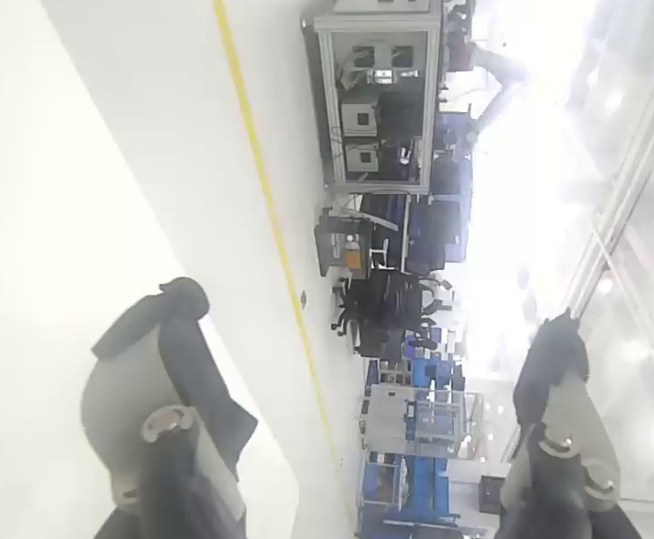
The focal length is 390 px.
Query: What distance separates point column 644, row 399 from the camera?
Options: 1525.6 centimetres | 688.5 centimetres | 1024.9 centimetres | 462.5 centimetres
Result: 462.5 centimetres
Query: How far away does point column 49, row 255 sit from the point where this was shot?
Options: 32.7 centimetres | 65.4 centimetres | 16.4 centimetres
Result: 32.7 centimetres
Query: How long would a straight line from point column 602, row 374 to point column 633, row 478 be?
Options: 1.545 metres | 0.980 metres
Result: 1.545 metres
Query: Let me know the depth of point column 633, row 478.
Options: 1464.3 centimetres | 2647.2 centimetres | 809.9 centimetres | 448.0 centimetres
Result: 448.0 centimetres
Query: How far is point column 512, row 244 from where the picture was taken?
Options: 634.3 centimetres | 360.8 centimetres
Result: 634.3 centimetres
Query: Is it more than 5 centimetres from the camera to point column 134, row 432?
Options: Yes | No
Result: Yes
